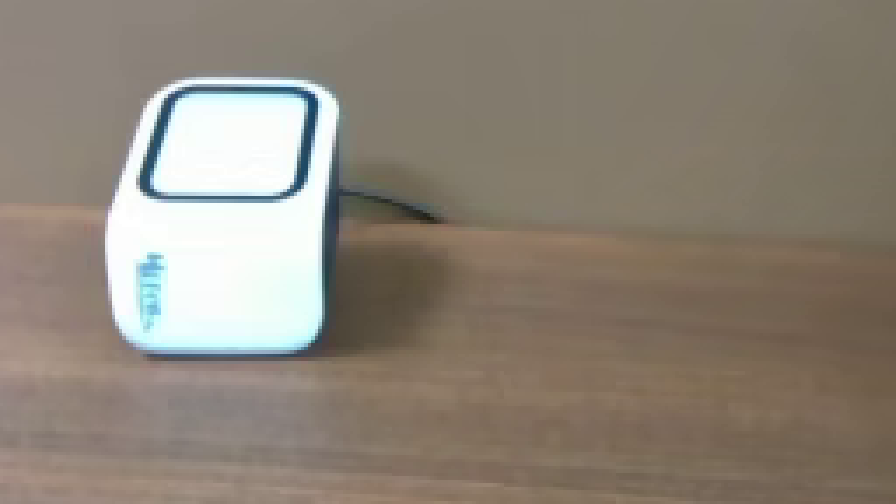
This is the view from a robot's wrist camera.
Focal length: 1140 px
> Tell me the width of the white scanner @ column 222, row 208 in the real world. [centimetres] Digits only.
9.4
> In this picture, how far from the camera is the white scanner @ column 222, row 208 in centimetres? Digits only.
47.9
